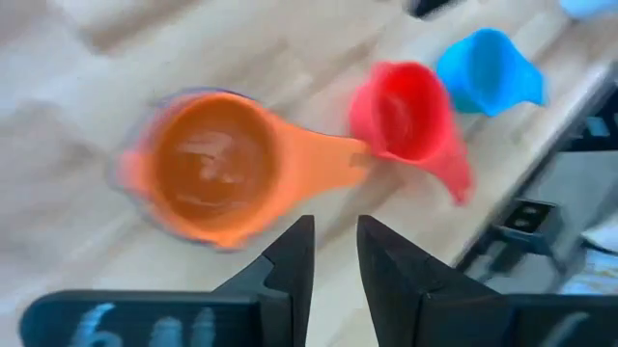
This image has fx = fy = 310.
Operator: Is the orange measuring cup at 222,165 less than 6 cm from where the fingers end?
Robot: Nope
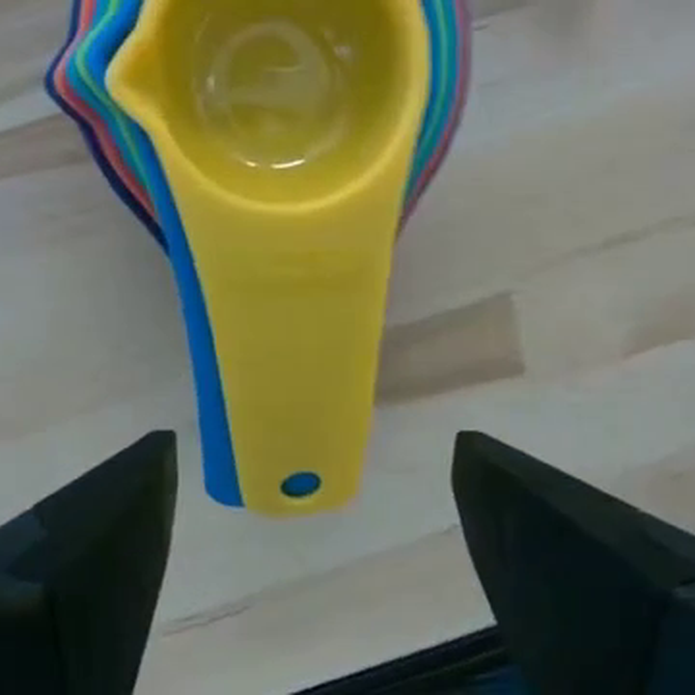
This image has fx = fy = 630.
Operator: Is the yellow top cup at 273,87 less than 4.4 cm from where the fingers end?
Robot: Nope
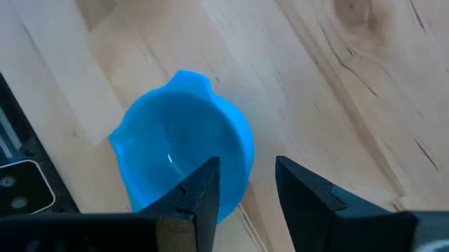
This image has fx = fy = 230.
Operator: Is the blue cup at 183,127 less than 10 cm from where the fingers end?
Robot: Yep
